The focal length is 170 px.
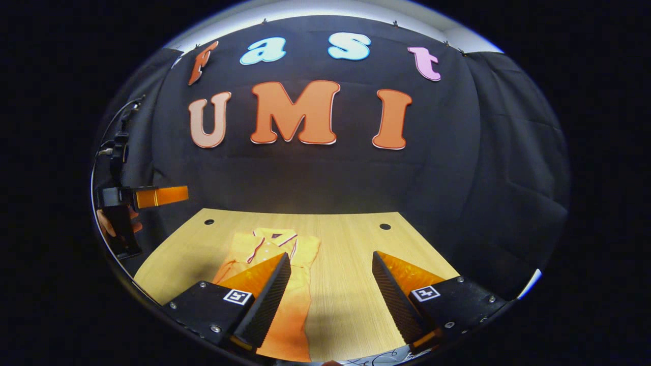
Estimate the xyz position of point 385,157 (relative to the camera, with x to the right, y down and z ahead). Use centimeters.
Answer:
(25.8, -14.6, 67.0)

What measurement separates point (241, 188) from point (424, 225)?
1.010 metres

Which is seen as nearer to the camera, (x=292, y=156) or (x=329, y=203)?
(x=292, y=156)

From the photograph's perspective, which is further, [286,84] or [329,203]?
[329,203]

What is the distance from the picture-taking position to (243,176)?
67.2 centimetres

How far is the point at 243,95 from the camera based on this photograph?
0.515 meters

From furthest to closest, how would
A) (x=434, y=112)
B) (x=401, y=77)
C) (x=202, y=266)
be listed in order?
(x=434, y=112) > (x=401, y=77) > (x=202, y=266)

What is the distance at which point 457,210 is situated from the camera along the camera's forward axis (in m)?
0.716

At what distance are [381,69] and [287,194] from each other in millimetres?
775

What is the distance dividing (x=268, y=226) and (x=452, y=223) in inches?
38.89

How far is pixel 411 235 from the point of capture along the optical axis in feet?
1.887

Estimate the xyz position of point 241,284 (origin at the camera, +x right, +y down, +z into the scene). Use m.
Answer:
(-0.058, 0.075, 0.081)

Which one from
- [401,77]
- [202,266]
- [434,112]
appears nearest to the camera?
[202,266]

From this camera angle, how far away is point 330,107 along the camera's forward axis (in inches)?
22.20

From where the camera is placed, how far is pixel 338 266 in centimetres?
43.2

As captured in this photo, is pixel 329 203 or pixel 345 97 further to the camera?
pixel 329 203

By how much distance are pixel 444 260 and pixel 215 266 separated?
29.19 inches

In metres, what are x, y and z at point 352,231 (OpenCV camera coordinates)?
(0.102, 0.201, 0.627)

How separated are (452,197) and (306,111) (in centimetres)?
90.5

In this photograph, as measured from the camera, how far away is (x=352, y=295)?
317 millimetres

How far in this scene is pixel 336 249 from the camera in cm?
51.5

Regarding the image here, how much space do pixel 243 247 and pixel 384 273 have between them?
520 millimetres

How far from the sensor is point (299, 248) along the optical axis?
1.639ft
